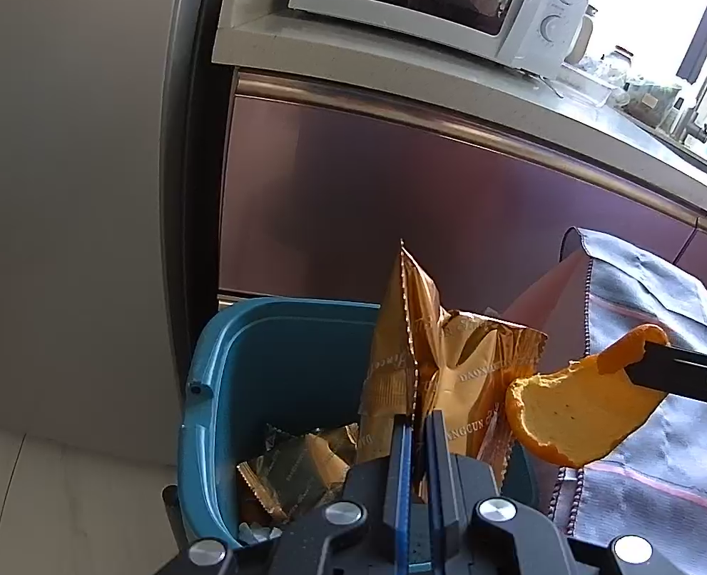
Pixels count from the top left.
- Where in the image can you see the blue bin?
- (268,381)
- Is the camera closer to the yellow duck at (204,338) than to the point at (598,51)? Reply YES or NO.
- I can't answer that: there isn't a yellow duck in the photo.
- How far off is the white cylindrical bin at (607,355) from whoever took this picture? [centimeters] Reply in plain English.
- I can't spot any white cylindrical bin.
